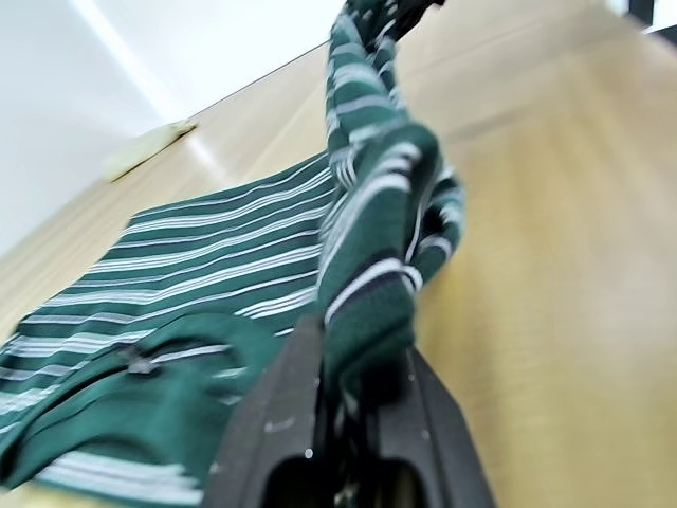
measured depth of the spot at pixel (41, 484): 5.5 inches
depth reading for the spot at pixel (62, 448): 5.6 inches
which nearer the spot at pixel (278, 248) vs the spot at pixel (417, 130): the spot at pixel (417, 130)
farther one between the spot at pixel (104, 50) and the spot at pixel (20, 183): the spot at pixel (104, 50)
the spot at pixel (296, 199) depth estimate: 10.0 inches
